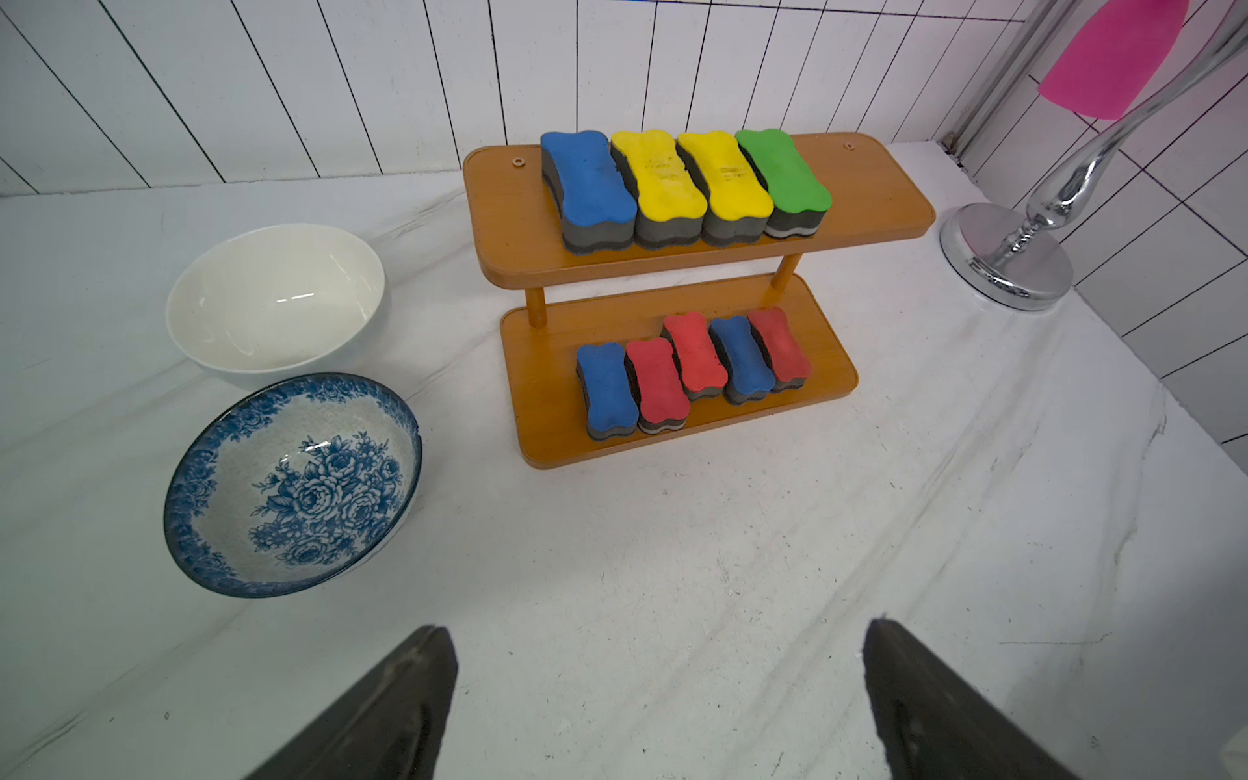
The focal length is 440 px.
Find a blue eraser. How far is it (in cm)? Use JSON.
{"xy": [590, 179], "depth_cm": 22.2}
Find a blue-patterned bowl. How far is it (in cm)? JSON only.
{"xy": [290, 483], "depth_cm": 27.0}
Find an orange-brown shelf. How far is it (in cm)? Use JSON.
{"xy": [871, 195], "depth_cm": 29.0}
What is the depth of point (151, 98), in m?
0.36
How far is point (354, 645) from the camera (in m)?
0.25
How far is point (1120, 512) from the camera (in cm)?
37.4
